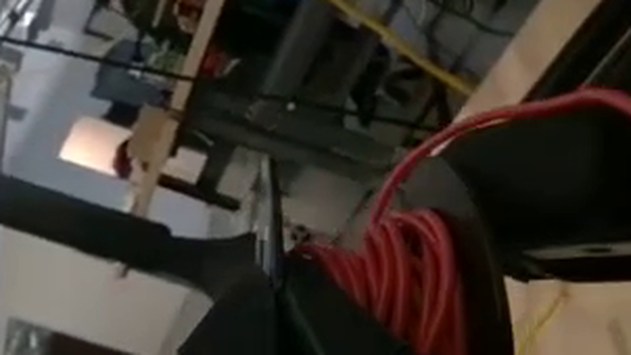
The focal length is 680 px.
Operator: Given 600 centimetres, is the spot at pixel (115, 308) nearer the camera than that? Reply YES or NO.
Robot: YES
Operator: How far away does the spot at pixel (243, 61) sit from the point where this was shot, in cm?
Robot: 262.7 centimetres
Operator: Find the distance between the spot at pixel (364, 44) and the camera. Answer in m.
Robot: 2.607 metres
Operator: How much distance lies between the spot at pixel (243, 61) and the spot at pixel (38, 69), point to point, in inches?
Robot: 106.4 inches
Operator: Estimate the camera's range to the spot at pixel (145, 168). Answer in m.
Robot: 2.764 metres
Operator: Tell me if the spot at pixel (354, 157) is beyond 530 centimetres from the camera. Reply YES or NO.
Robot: NO
